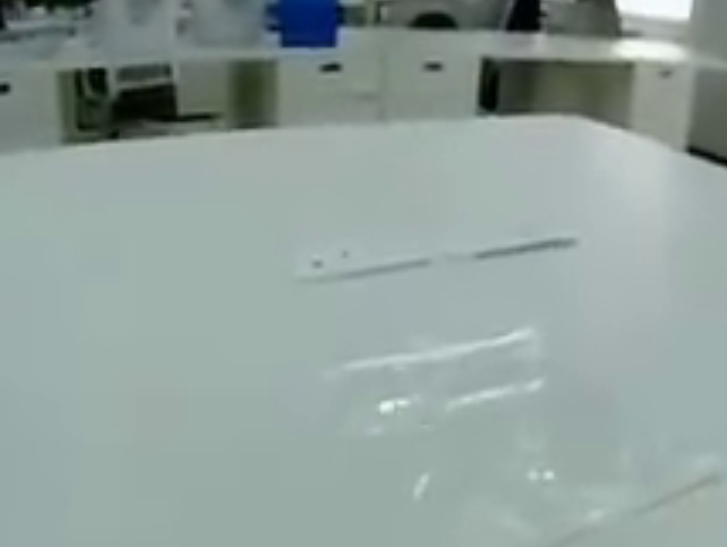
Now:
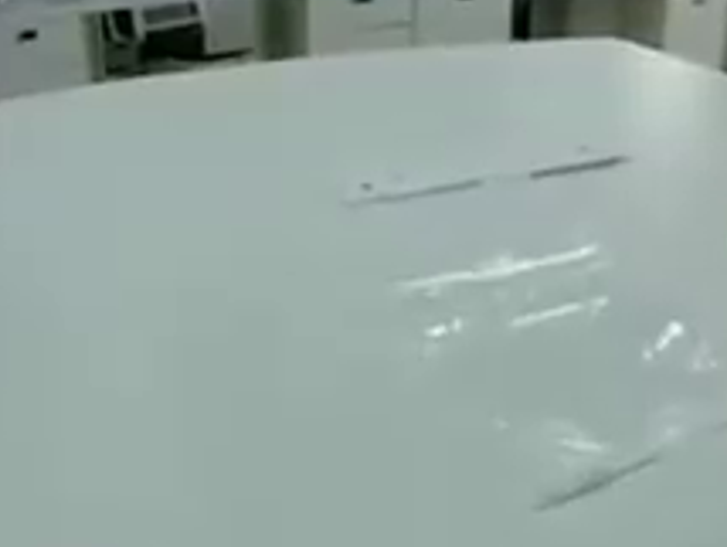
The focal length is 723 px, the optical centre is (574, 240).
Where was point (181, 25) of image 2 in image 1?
[154, 85]
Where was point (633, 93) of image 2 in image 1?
[588, 174]
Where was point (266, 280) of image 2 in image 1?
[219, 353]
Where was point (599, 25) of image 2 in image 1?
[565, 99]
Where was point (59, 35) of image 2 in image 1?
[32, 90]
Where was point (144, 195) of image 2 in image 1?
[107, 263]
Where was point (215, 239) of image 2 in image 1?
[173, 311]
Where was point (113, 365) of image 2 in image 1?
[72, 429]
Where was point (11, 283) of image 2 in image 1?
out of view
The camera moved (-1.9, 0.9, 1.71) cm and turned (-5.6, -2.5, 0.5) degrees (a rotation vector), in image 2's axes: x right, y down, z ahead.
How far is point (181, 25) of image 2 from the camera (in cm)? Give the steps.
Same point in image 1: (154, 85)
Lens distortion: too large to triangulate
Depth by eye: about 385.0 cm
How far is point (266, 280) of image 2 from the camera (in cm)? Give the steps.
Same point in image 1: (219, 353)
Lens distortion: too large to triangulate
Depth by eye: about 45.7 cm
